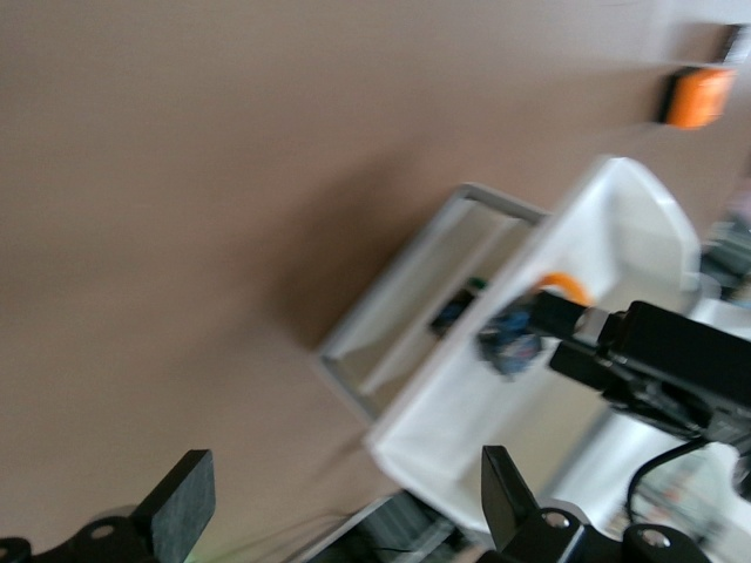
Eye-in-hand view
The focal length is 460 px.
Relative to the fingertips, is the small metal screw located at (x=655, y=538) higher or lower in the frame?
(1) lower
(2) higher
1
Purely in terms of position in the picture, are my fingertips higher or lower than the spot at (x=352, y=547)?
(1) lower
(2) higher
2
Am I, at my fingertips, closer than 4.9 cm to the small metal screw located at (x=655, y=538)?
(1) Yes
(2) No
2
